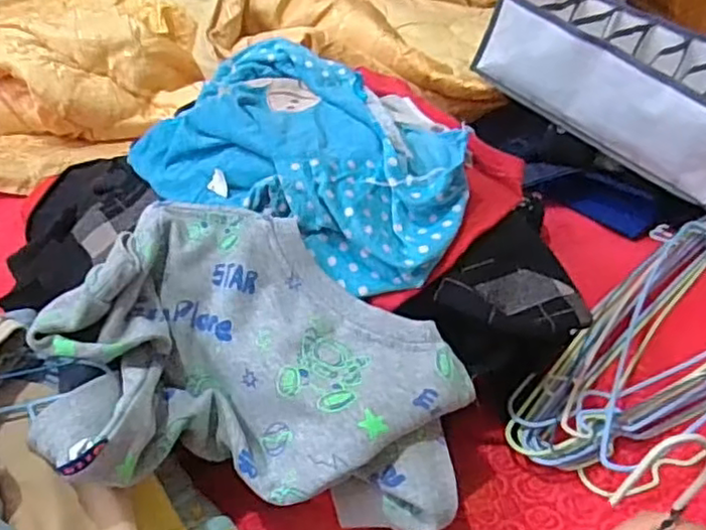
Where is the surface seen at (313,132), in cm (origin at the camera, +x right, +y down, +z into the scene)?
(-3.5, -11.7, 58.2)

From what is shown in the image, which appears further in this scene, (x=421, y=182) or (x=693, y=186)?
(x=693, y=186)

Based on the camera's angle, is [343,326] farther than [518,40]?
No

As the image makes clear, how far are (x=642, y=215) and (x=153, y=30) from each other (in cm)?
77.1

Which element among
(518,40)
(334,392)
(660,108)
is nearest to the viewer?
(334,392)

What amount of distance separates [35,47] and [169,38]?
19.9 cm

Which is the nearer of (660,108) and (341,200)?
(341,200)

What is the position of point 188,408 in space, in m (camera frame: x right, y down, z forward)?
(-0.116, 0.102, 0.465)

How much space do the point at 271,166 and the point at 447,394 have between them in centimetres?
23.3

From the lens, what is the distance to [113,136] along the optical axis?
0.963 m

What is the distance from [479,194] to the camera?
60.1 cm

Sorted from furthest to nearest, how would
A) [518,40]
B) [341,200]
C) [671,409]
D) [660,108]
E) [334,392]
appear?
1. [518,40]
2. [660,108]
3. [671,409]
4. [341,200]
5. [334,392]

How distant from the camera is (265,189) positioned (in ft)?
1.765

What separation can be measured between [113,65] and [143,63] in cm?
4.4

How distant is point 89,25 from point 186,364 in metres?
0.704

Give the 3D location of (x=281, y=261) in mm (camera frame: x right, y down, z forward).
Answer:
(-57, -3, 523)

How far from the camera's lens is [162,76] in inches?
40.39

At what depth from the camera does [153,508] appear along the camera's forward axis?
460mm

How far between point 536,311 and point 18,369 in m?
0.402

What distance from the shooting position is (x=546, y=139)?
2.894 ft

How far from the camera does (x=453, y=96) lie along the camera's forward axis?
0.957 metres

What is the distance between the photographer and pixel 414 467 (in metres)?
0.471

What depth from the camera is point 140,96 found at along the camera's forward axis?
1005 millimetres
